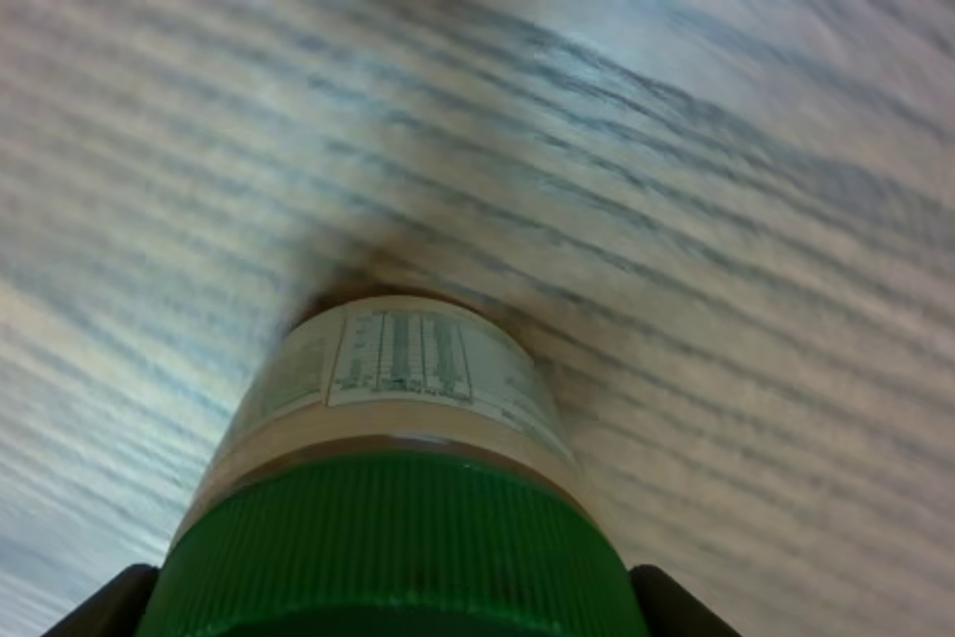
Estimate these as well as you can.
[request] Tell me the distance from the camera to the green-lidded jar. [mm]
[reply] 58
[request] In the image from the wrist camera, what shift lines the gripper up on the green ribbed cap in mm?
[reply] 1 left, 29 up
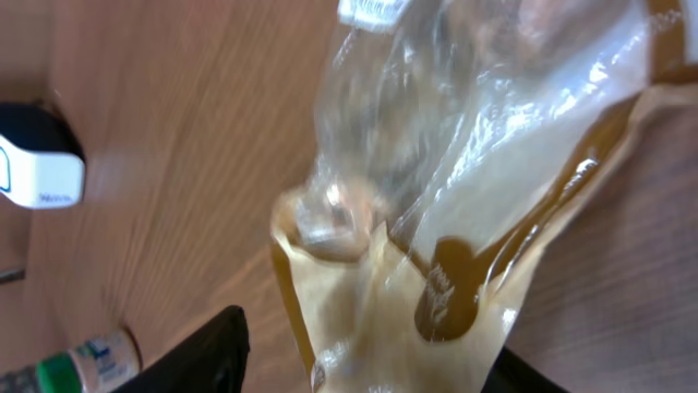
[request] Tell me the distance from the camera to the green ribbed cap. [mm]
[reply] 373
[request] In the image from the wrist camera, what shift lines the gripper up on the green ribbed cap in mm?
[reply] 308 left, 255 down
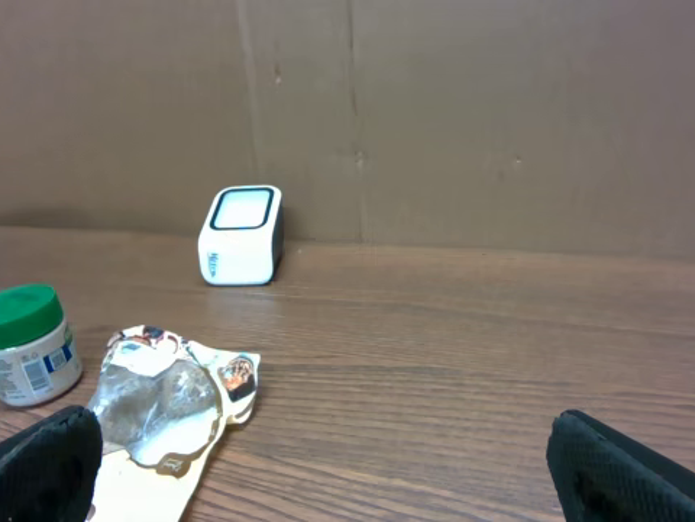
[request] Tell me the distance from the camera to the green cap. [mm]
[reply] 372
